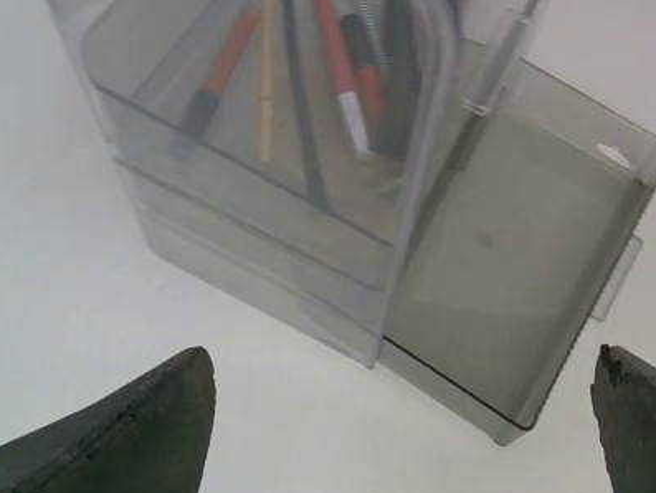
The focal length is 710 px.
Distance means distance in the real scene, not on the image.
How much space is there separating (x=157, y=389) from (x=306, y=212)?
0.22 m

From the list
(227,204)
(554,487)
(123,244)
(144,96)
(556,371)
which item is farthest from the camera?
(123,244)

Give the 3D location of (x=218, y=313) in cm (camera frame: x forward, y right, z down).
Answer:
(46.6, -6.9, 4.4)

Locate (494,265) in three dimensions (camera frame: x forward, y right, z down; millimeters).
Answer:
(487, 117, 13)

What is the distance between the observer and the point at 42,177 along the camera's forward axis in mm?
506

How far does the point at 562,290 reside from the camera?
480mm

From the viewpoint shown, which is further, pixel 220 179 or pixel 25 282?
pixel 25 282

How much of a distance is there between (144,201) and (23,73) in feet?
0.64

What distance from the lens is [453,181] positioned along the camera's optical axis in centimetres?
51.7

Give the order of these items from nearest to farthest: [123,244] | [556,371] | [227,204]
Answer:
[227,204] < [556,371] < [123,244]

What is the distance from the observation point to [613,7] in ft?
1.99

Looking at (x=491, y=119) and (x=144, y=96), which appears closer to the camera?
(x=144, y=96)

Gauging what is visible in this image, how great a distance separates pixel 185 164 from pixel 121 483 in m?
0.27

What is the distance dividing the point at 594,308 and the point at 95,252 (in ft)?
1.10

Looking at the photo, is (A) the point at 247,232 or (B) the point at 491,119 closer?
(A) the point at 247,232

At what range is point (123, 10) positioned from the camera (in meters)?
0.29

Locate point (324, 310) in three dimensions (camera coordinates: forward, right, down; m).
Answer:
(0.412, -0.001, 0.037)

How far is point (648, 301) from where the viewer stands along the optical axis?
1.567 ft

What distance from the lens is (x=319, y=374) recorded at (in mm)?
449

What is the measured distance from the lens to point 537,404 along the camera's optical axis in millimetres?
440

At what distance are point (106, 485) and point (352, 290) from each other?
277 mm

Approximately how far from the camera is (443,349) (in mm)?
458

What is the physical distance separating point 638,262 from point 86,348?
1.238ft
